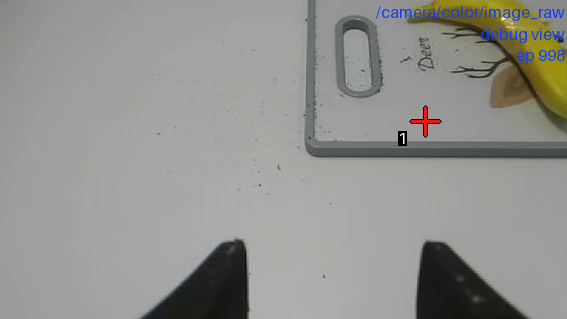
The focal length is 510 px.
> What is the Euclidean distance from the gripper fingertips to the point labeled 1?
roughly 324 mm
